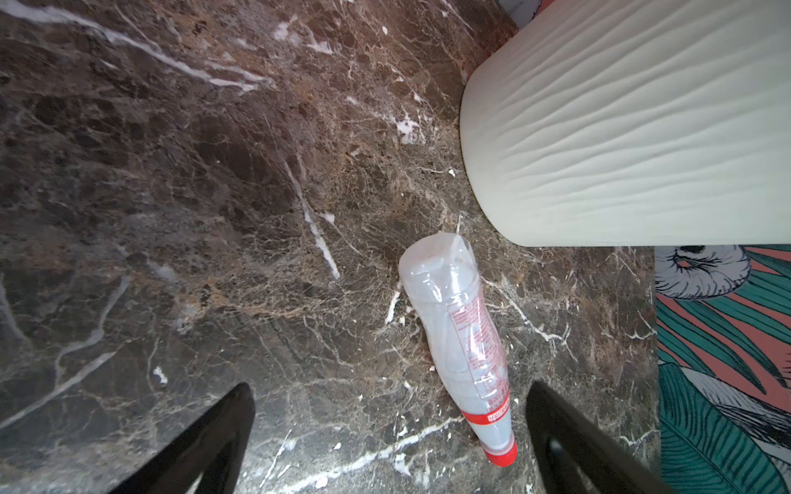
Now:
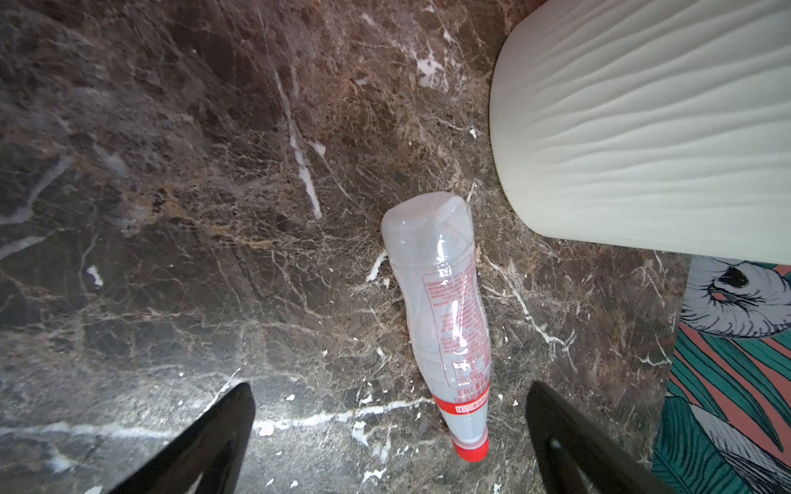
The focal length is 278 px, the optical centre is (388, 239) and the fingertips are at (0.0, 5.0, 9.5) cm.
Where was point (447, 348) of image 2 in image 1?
[475, 365]
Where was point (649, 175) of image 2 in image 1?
[605, 193]
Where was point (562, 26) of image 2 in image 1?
[511, 80]
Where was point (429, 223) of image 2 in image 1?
[445, 262]
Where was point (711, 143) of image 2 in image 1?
[652, 165]
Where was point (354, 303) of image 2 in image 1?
[378, 346]
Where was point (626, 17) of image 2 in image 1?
[563, 74]
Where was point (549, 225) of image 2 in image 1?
[530, 238]
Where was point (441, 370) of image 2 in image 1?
[472, 386]
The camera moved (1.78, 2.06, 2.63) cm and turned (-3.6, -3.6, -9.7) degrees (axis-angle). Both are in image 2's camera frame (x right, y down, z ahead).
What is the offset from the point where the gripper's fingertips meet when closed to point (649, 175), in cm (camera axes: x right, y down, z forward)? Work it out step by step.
In image 1: (605, 193)
Lens distortion: small
Corrected for the turn = (605, 193) rotated by (3.6, 3.6, 9.7) degrees = (643, 213)
Parallax in y = 213 − 175 = 38 px
Pixels from centre = 213 − 239 = -26 px
Depth = (focal length × move down − pixels from centre × move ahead) / parallax = (278 × 2.06 − (-26) × 2.63) / 38 = (572.68 − (-68.38)) / 38 = 641.06 / 38 = 16.9 cm
Right of the camera ≈ 15.9 cm
Down from the camera ≈ -3.6 cm
Offset = (right, down, depth) − fingertips = (15.9, -3.6, 16.9) − (0.0, 5.0, 9.5) = (15.9, -8.6, 7.4) cm
Between the fingers? no
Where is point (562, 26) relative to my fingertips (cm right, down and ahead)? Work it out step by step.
In image 1: (511, 80)
Lens distortion: small
Corrected for the turn = (511, 80) rotated by (3.6, 3.6, 9.7) degrees = (566, 77)
Parallax in y = 77 − 26 = 51 px
Pixels from centre = 77 − 239 = -162 px
Depth = (focal length × move down − pixels from centre × move ahead) / parallax = (278 × 2.06 − (-162) × 2.63) / 51 = (572.68 − (-426.06)) / 51 = 998.74 / 51 = 19.6 cm
Right of the camera ≈ 12.3 cm
Down from the camera ≈ -14.1 cm
Offset = (right, down, depth) − fingertips = (12.3, -14.1, 19.6) − (0.0, 5.0, 9.5) = (12.3, -19.1, 10.1) cm
Between the fingers? no
